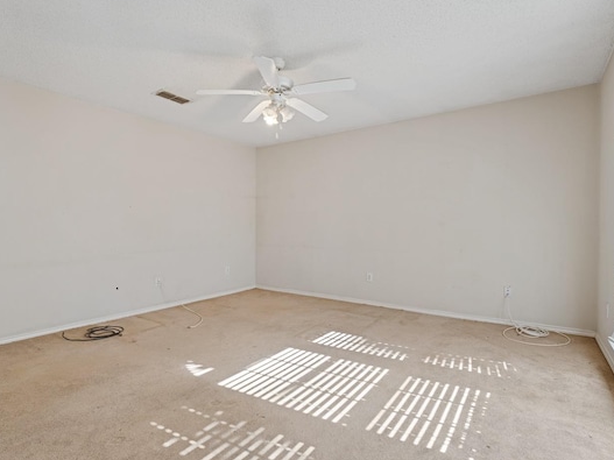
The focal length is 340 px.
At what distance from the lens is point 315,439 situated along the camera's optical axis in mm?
1738

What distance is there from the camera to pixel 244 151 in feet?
18.4

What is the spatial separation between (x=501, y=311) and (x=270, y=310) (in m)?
2.65

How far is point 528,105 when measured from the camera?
12.2 feet

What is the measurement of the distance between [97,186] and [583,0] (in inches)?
173

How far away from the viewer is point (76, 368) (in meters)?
2.47

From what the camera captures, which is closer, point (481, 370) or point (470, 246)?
point (481, 370)

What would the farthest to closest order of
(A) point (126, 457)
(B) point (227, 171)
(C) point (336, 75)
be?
(B) point (227, 171)
(C) point (336, 75)
(A) point (126, 457)

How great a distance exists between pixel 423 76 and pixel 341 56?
35.3 inches

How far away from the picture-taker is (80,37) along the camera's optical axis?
2342 millimetres

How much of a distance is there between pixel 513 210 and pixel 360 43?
2.51 m

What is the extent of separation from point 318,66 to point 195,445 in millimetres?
2809

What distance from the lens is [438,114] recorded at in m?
4.22

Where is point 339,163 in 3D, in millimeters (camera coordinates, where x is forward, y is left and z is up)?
(4980, -461, 968)

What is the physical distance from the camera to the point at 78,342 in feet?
9.87

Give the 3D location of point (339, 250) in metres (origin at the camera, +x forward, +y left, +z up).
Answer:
(5.01, -0.46, -0.31)

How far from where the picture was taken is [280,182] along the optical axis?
556 cm

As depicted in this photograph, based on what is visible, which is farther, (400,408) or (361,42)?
(361,42)

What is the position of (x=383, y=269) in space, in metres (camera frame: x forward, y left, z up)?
(4.62, -1.02, -0.53)

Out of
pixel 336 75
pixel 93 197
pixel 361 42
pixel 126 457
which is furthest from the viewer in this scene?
pixel 93 197

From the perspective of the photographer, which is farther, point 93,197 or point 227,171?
point 227,171

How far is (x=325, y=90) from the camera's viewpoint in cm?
265

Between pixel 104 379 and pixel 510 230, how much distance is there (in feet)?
13.4
